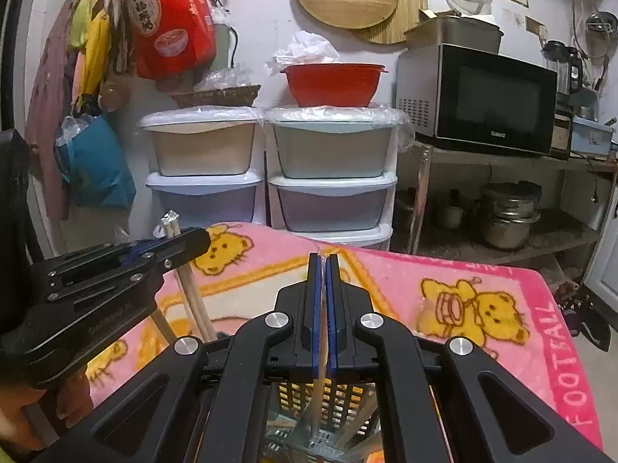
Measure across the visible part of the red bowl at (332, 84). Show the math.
Physical size ≈ 24.4 cm
Edges: (288, 85), (378, 85)
Size in the image = 378 − 288 = 90 px
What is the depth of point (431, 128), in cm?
73.1
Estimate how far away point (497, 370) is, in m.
0.055
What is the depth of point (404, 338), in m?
0.073
